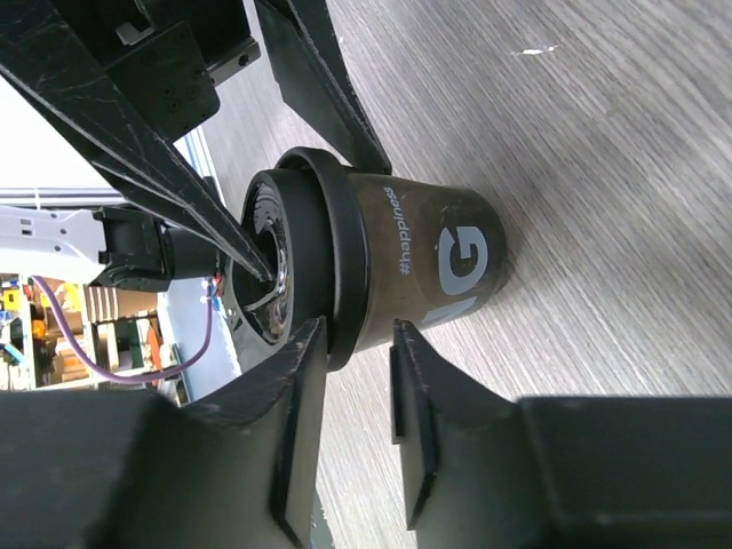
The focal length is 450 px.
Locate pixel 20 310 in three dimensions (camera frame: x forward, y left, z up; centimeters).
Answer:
(320.8, 251.8, -26.5)

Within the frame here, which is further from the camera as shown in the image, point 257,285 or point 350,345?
point 257,285

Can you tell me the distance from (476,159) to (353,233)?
107 mm

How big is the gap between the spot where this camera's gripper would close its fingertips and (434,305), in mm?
38

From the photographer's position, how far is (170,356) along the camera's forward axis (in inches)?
35.53

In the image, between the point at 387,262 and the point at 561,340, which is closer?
the point at 387,262

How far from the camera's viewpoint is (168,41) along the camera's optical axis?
0.539 feet

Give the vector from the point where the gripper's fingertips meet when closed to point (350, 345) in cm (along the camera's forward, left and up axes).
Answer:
(0.2, 0.3, -0.6)

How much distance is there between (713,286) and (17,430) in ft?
0.584

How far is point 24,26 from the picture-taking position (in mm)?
115

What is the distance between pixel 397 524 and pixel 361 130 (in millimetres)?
268

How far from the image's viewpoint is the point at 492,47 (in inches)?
8.08

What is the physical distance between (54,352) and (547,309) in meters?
4.009

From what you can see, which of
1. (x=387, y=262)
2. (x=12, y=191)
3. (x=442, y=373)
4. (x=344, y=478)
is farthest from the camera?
(x=12, y=191)

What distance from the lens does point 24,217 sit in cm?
40.2

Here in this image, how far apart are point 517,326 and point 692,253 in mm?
79

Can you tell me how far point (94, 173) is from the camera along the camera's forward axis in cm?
76.6

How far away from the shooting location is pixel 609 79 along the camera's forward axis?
0.164m

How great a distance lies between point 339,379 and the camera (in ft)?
1.174

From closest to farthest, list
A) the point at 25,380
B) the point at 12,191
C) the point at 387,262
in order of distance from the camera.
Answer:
the point at 387,262 → the point at 12,191 → the point at 25,380

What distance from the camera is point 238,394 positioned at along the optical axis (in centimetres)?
8.1

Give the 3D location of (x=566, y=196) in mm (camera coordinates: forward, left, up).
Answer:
(183, -82, 32)

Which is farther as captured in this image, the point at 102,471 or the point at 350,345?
the point at 350,345

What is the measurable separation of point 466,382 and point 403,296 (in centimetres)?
7.1

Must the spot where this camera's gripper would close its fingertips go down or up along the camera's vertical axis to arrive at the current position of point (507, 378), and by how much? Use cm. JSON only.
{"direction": "down", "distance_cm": 3.3}

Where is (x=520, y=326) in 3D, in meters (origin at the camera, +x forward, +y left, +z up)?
(0.209, -0.071, -0.025)

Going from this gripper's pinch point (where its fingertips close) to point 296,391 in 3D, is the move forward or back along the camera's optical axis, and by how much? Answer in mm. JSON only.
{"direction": "back", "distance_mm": 64}
